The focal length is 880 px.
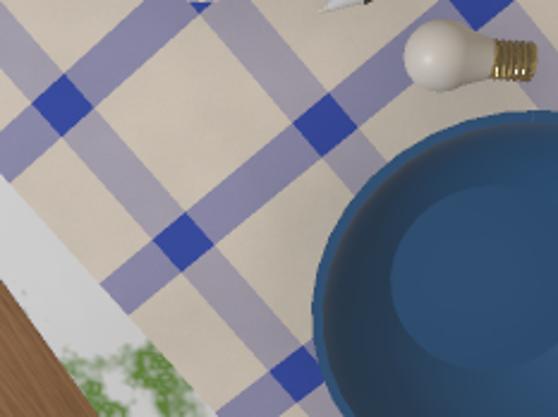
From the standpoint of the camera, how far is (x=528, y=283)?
11.16 inches

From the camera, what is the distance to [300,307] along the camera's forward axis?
28.7 cm

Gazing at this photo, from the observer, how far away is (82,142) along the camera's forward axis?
273mm

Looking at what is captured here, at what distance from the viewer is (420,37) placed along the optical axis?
0.254 m

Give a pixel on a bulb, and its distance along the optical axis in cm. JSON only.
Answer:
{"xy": [465, 56], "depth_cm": 25.2}

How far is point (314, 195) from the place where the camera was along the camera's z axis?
11.00 inches

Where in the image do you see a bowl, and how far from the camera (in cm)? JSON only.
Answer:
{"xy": [518, 298], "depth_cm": 28.4}

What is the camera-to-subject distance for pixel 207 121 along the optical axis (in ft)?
0.896

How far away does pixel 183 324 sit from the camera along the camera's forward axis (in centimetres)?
28.8

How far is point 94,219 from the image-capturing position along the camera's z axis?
0.916 feet
